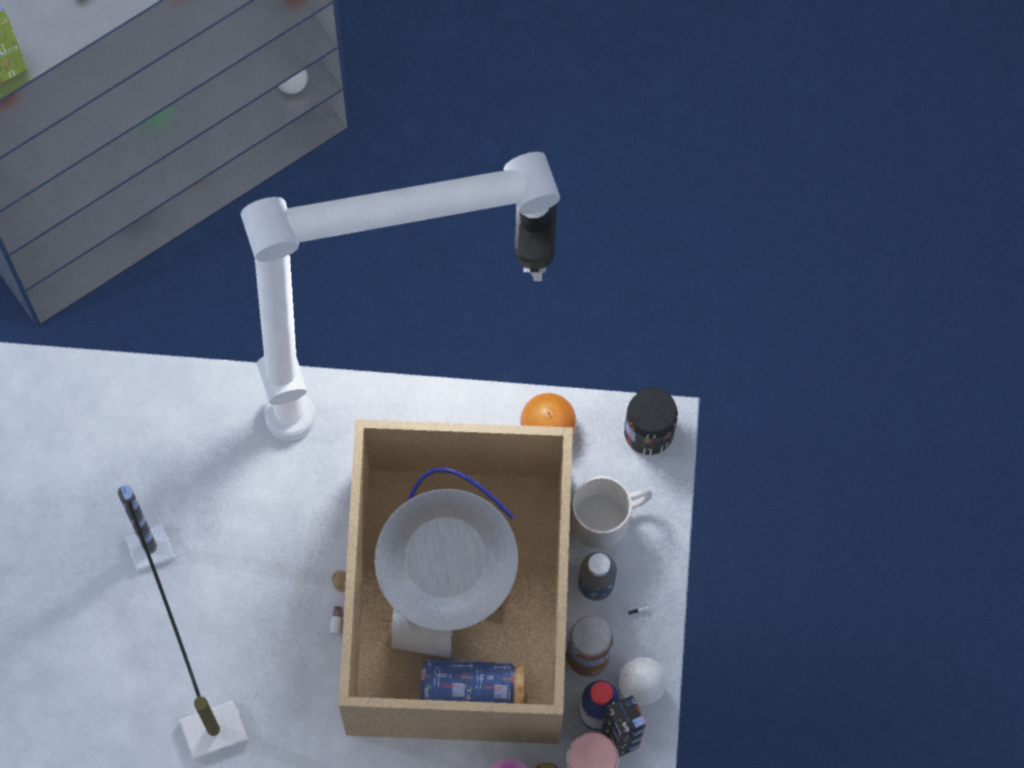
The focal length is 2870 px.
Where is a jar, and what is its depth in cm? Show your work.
Position in the image: (650, 421)
Opposite edges: (626, 416), (675, 426)
Apparent size = sqrt((675 - 626)^2 + (426 - 416)^2) = 50 px
True size ≈ 7.1 cm
Distance = focal length * true size / apparent size = 2870 * 7.1 / 50 = 407.5 cm
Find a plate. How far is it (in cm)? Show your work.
Position in the image: (446, 559)
Opposite edges: (375, 560), (517, 560)
Apparent size = 517 - 375 = 142 px
True size ≈ 19.6 cm
Distance = focal length * true size / apparent size = 2870 * 19.6 / 142 = 396.1 cm
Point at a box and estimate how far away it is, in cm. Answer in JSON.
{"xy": [624, 725], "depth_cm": 385.3}
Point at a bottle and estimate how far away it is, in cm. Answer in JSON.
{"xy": [597, 576], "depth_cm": 400.9}
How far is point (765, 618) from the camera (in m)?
4.91
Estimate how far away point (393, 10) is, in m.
5.24
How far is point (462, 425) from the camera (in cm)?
394.8
